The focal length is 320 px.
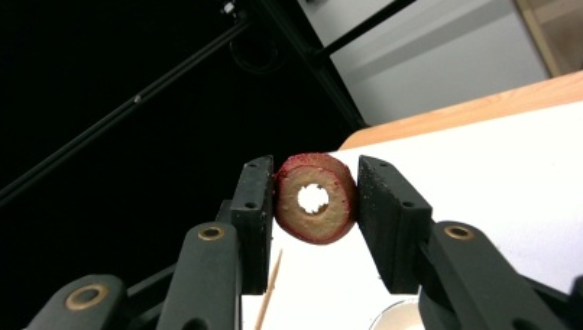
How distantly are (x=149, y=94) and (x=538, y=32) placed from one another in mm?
1508

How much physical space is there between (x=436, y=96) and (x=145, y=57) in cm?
135.0

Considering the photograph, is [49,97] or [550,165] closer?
[550,165]

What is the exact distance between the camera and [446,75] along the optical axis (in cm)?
149.5

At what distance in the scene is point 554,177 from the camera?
0.798 feet

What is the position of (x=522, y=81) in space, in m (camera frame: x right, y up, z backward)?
(0.984, 0.354, -1.332)

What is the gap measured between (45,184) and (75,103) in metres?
0.29

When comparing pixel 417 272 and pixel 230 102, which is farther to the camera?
pixel 230 102

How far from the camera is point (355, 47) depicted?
167.2cm

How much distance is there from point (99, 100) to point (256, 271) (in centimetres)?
128.0

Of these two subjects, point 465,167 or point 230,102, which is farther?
point 230,102

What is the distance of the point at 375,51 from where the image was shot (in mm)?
1624

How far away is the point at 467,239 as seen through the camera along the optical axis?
0.218 feet

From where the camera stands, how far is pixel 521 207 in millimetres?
242

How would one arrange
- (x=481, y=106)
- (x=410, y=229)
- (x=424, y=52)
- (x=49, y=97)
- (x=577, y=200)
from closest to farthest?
(x=410, y=229) < (x=577, y=200) < (x=481, y=106) < (x=49, y=97) < (x=424, y=52)

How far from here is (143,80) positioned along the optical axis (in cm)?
120.3

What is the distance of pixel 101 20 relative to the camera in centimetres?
114.1

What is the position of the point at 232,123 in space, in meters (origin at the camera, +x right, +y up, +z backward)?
(-0.262, 0.183, -1.389)

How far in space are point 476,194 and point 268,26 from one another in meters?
1.31

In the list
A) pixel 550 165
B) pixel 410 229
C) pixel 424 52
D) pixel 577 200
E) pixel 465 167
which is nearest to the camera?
pixel 410 229

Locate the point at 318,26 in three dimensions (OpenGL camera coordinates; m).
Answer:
(0.148, 0.742, -1.679)

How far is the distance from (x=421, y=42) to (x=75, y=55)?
143.6 cm

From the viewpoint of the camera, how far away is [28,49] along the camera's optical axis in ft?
3.38
